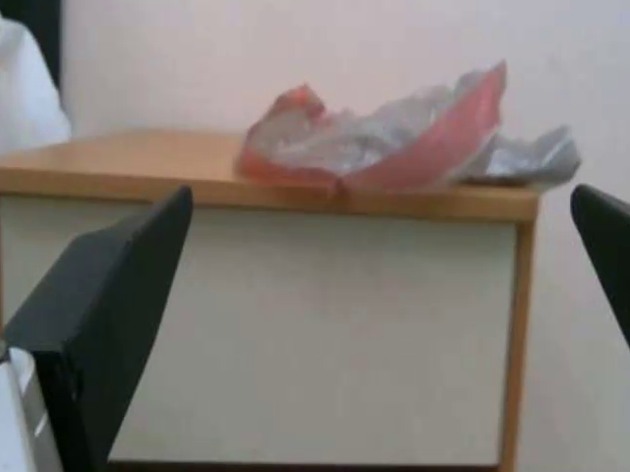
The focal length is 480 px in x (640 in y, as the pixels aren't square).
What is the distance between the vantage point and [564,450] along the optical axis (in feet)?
2.426

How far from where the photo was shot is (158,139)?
52.8 cm

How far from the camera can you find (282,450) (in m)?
0.363

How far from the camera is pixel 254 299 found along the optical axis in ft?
1.111

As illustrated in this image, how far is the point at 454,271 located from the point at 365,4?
15.07 inches

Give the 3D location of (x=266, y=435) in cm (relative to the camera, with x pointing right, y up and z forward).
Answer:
(-3.5, -10.9, 36.0)

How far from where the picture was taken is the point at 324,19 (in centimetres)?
62.8

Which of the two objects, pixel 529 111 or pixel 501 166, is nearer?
pixel 501 166

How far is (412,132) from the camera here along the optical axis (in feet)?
0.967

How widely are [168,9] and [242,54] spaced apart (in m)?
0.105

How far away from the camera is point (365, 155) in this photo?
30.0cm

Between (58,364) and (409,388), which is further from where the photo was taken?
(409,388)

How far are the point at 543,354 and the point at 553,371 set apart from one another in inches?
1.09

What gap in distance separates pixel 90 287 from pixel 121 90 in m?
0.614

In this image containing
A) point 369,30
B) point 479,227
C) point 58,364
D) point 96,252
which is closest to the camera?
point 58,364

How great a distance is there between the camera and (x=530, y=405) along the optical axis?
2.382 ft

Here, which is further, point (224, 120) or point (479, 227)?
point (224, 120)

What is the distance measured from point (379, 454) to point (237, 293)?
0.141 meters

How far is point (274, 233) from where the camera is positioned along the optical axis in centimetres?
32.9

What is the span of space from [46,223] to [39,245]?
13 millimetres

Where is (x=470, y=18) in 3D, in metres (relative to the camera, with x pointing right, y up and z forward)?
(0.212, 0.224, 0.628)

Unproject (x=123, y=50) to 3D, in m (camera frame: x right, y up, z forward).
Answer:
(-0.255, 0.186, 0.632)

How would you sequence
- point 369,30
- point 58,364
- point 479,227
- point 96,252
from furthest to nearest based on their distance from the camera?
1. point 369,30
2. point 479,227
3. point 96,252
4. point 58,364
